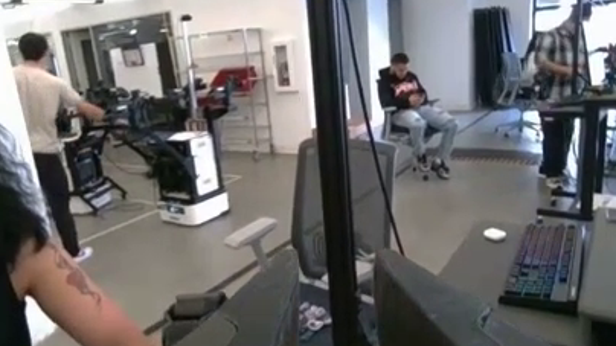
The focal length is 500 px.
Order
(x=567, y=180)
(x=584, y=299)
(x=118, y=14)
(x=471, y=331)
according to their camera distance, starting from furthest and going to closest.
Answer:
1. (x=118, y=14)
2. (x=567, y=180)
3. (x=584, y=299)
4. (x=471, y=331)

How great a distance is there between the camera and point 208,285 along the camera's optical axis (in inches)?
121.29

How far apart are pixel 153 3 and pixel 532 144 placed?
4.34 metres

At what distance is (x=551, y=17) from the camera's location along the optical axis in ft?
16.43

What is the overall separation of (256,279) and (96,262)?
3.83 meters

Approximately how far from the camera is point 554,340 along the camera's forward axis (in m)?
0.96

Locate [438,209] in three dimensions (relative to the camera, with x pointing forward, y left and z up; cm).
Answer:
(401.4, -105.5, -29.8)

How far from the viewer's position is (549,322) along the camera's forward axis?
3.334 feet

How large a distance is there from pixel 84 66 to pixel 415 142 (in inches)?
143.03

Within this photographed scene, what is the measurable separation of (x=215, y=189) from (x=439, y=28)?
2951 mm

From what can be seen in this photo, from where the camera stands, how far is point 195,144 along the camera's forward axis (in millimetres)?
4155

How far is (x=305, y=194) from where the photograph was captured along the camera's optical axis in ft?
6.29

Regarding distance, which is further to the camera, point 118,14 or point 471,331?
point 118,14

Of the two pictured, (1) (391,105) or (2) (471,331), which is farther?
(1) (391,105)

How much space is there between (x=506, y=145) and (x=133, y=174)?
13.524ft

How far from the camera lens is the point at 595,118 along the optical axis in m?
3.45

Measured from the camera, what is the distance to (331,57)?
613mm

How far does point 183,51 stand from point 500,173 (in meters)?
3.49

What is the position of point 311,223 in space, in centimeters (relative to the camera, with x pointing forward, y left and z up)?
(190.8, -1.4, -19.6)

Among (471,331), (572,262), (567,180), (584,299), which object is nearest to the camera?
(471,331)

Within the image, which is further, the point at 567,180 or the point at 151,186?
the point at 151,186

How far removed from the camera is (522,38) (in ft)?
16.77

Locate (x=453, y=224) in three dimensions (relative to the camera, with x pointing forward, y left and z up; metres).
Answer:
(3.683, -1.082, -0.387)
